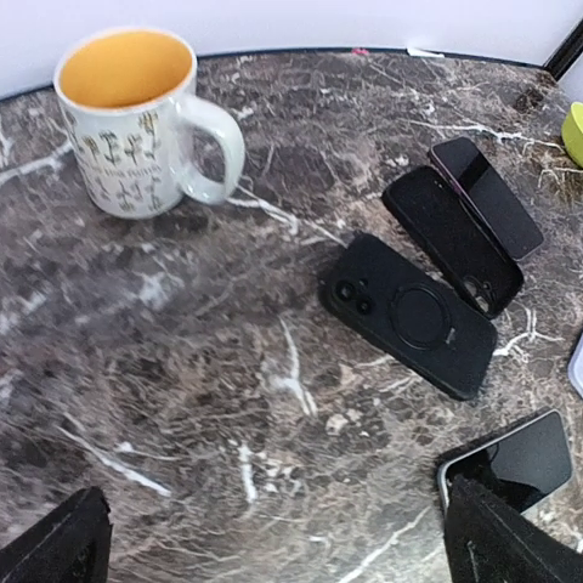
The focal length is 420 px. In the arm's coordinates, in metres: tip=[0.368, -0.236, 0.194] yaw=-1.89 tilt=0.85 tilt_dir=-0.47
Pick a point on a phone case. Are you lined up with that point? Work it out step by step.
Phone case: pixel (402, 310)
Spot straight below the gripper: (231, 484)
Offset right in the image: about 0.126 m
Offset up in the image: about 0.123 m
Image right, in the arm's axes = (cos(yaw), sin(yaw)) = (cos(-1.89), sin(-1.89)) = (-0.314, -0.949)
Image up, in the arm's axes = (-sin(yaw), cos(yaw)) = (0.949, -0.314)
Move = offset right * image right + offset up * image up = 0.126 * (-0.314, -0.949) + 0.123 * (0.949, -0.314) = (0.077, -0.158) m
Goal = tip + move = (0.368, -0.236) + (0.077, -0.158) = (0.445, -0.394) m
Distance to move = sqrt(0.077^2 + (-0.158)^2) = 0.176 m
Lined up (within 0.02 m)? 0.176 >= 0.02, so no
